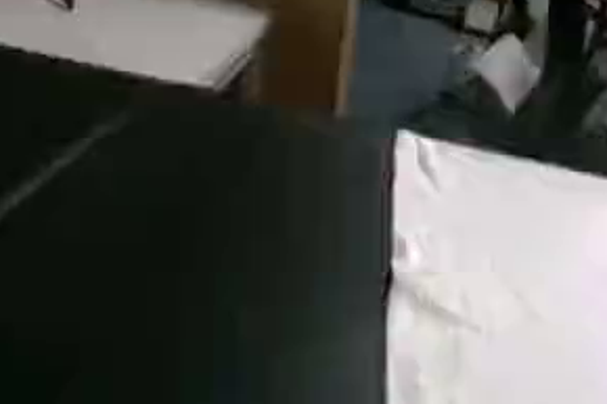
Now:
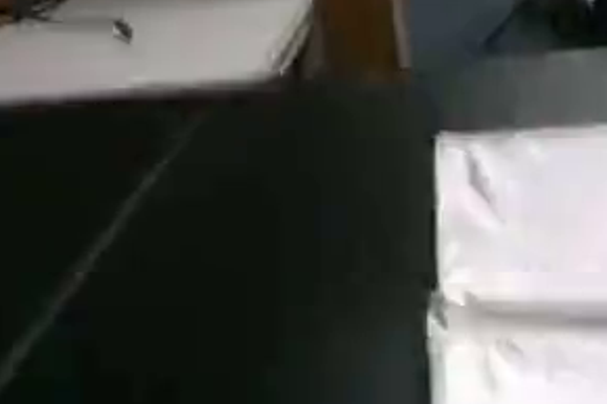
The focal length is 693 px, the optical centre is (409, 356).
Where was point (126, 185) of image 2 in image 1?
[44, 152]
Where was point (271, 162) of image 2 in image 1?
[202, 172]
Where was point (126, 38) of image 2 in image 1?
[66, 7]
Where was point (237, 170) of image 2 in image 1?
[166, 170]
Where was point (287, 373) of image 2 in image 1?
[187, 380]
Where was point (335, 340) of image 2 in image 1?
[241, 359]
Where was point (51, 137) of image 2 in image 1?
out of view
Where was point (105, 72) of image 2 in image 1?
[38, 32]
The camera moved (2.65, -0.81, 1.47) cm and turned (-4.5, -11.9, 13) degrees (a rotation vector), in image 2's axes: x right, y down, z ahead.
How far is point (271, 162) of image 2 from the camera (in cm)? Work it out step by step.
Same point in image 1: (202, 172)
Lens distortion: small
Corrected for the turn = (202, 172) rotated by (4.5, 11.9, -13) degrees = (307, 157)
Parallax in x = 307 - 271 = 36 px
Pixels from centre = 307 - 409 = -102 px
Depth = (focal length * move right - pixels from centre * move ahead) / parallax = (693 * 2.65 - (-102) * 1.47) / 36 = (1836.45 - (-149.94)) / 36 = 1986.39 / 36 = 55.2 cm
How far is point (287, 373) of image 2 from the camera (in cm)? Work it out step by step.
Same point in image 1: (187, 380)
Lens distortion: small
Corrected for the turn = (187, 380) rotated by (4.5, 11.9, -13) degrees = (341, 357)
Parallax in x = 341 - 287 = 54 px
Pixels from centre = 341 - 409 = -68 px
Depth = (focal length * move right - pixels from centre * move ahead) / parallax = (693 * 2.65 - (-68) * 1.47) / 54 = (1836.45 - (-99.96)) / 54 = 1936.41 / 54 = 35.9 cm
